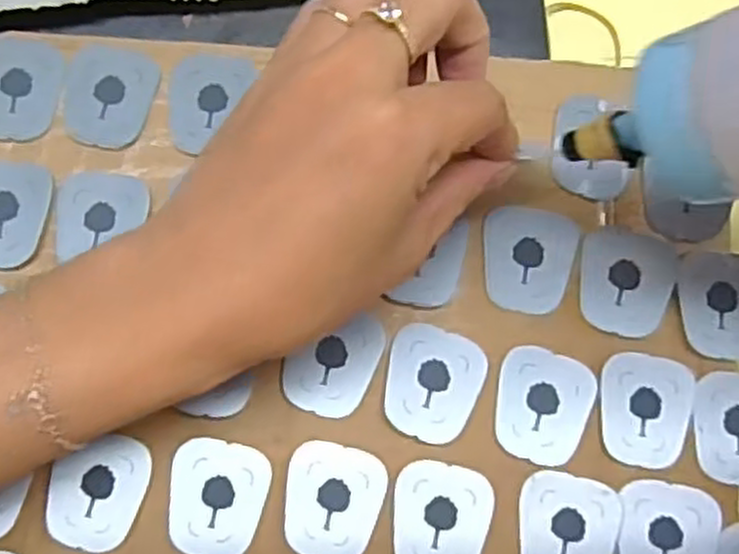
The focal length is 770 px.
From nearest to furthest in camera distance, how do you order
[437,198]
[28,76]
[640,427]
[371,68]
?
1. [371,68]
2. [437,198]
3. [28,76]
4. [640,427]

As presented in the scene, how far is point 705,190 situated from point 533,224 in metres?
0.104

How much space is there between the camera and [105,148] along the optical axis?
10.76 inches

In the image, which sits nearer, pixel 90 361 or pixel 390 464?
pixel 90 361

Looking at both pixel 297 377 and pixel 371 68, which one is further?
pixel 297 377

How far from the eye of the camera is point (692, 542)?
0.973 feet

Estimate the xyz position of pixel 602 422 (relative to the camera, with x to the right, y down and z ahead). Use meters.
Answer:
(0.081, 0.050, 0.296)

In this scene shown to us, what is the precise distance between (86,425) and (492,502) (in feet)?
0.486

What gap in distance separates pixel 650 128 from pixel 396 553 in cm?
16.8

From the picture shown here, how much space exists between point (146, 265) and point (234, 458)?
98mm

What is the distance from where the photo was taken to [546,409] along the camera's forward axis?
0.960ft

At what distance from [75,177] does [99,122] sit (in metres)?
0.022

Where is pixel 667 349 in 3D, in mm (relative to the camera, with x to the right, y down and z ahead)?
(107, 25, 301)

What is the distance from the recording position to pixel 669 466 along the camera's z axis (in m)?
0.299

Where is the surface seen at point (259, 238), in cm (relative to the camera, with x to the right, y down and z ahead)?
(-2.9, -1.0, 19.7)

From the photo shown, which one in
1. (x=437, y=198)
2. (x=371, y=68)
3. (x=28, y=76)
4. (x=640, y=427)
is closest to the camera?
(x=371, y=68)

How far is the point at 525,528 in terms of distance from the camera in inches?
11.46

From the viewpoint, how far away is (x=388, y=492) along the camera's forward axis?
0.929 feet

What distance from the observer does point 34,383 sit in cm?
19.4

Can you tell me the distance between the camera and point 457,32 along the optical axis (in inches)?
8.68

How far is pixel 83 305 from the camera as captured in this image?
204 mm

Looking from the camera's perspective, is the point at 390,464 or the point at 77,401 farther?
the point at 390,464

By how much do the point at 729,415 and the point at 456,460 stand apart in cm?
10.2
